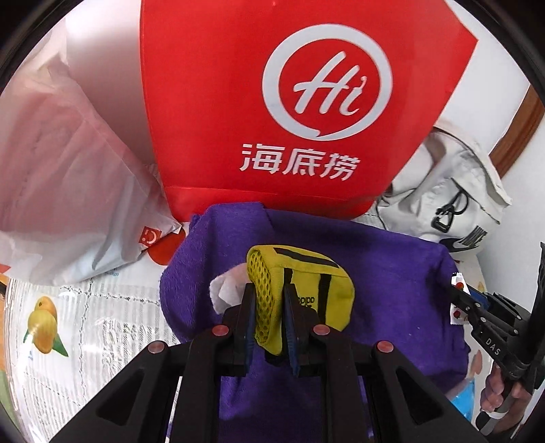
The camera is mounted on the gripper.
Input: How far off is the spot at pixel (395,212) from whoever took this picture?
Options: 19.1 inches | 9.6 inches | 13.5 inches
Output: 9.6 inches
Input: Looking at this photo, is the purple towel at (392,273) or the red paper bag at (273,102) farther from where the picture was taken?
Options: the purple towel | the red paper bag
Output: the purple towel
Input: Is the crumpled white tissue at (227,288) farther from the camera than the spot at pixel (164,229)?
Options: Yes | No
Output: No
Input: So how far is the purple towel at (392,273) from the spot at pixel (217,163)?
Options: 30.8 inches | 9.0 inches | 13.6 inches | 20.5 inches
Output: 9.0 inches
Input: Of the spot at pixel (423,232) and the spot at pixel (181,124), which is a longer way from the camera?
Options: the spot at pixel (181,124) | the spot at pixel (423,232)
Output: the spot at pixel (423,232)
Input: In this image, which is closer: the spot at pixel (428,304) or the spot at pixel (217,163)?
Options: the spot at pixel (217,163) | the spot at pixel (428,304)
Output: the spot at pixel (217,163)
